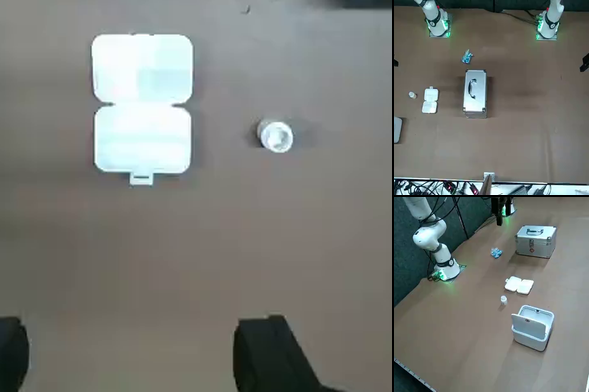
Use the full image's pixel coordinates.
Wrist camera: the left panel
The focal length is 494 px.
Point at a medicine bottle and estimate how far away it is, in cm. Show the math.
Location: (275, 136)
Endpoints: (256, 131), (293, 140)
Size in the image = sqrt((293 - 256)**2 + (140 - 131)**2) = 38 px
Actual size ~ 4.1 cm
Distance from the camera = focal length * actual size / size in the image = 494 * 4.1 / 38 = 53.3 cm
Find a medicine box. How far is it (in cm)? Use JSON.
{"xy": [143, 105], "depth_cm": 55.6}
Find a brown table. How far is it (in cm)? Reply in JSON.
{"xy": [172, 244], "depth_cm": 61.7}
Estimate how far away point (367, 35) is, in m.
0.542
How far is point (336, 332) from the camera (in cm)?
64.4
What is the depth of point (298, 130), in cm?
57.3
